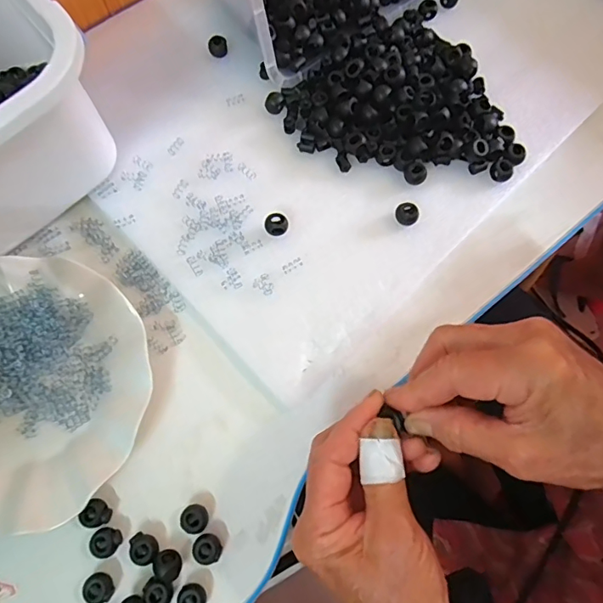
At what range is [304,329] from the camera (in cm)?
35.5

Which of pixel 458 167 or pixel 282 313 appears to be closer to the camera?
pixel 282 313

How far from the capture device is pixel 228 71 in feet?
1.42

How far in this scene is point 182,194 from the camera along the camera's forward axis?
1.278ft

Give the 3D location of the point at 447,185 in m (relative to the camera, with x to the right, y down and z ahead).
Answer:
(0.119, -0.095, 0.391)

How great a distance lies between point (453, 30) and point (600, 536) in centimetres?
43.3

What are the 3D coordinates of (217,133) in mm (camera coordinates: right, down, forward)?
(-72, -144, 411)

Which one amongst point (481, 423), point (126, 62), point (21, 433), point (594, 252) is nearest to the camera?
point (481, 423)

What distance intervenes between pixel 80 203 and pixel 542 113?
1.321 feet

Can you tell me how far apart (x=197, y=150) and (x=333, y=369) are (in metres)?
0.22

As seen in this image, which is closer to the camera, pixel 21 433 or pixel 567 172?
pixel 21 433

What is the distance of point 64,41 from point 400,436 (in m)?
0.30

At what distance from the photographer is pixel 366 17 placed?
422 millimetres

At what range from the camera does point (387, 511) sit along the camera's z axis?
0.24m

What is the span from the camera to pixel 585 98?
0.42 m

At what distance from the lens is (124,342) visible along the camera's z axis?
1.132 feet

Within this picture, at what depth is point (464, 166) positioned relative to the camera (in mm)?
393

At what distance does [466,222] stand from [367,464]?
0.22 metres

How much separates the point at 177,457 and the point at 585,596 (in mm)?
282

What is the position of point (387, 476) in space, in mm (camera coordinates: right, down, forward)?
(46, 93, 254)

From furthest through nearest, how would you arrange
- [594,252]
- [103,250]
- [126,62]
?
[594,252], [126,62], [103,250]

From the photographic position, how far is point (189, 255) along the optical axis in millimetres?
370

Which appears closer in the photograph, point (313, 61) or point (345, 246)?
point (345, 246)
